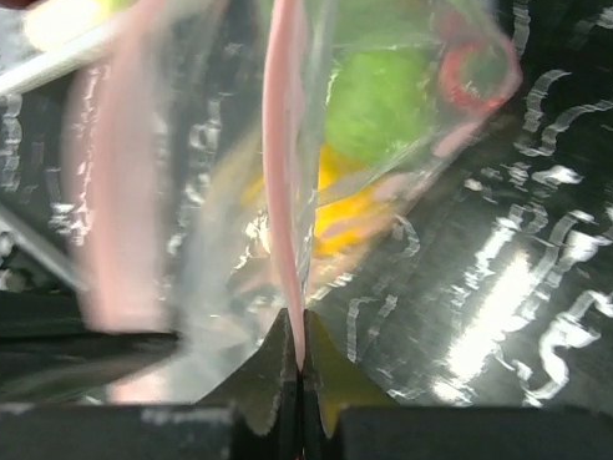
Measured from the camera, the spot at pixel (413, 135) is 0.340 m away.
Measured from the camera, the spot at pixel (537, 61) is 0.316 m away.
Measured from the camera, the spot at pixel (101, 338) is 0.127 m away.
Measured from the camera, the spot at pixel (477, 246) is 0.349 m away.
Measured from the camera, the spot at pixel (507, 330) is 0.348 m away.
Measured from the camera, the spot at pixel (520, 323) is 0.343 m away.
